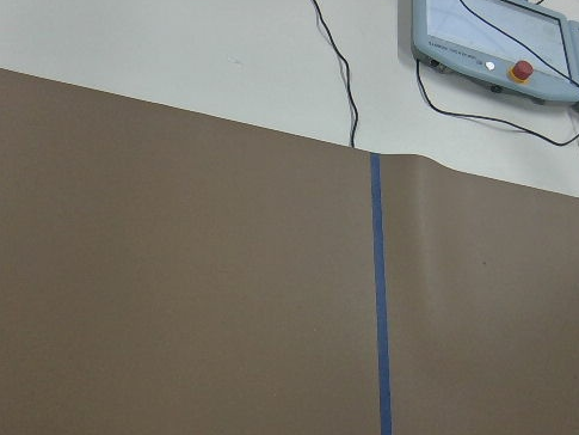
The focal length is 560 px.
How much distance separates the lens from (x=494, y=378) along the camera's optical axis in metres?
0.512

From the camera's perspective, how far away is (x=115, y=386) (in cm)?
41.5

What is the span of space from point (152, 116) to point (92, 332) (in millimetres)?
228

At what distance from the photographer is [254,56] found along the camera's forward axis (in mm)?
790

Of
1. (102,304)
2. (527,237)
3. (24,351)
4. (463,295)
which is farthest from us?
(527,237)

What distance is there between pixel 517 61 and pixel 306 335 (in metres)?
0.652

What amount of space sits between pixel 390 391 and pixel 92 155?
1.122 feet

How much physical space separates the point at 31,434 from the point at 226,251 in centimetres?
21.1

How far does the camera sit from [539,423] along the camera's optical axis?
0.500 meters

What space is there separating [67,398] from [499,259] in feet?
1.433

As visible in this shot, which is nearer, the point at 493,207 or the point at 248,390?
the point at 248,390

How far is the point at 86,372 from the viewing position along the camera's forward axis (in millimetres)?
415

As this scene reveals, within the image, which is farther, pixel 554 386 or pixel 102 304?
pixel 554 386

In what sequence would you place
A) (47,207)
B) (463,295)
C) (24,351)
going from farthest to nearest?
1. (463,295)
2. (47,207)
3. (24,351)

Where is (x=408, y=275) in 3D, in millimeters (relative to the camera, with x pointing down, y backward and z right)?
(57, -544, 117)

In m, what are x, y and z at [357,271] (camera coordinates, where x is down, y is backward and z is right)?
(0.052, -0.529, 0.065)

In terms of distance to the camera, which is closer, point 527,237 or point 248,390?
point 248,390

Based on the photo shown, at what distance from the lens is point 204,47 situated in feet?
2.528

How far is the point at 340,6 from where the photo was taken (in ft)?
2.959

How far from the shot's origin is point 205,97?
28.60 inches

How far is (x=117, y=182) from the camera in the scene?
19.96 inches

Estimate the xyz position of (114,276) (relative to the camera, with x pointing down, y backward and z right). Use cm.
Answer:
(4.9, -46.0, -14.6)

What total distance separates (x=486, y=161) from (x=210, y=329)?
1.742 feet
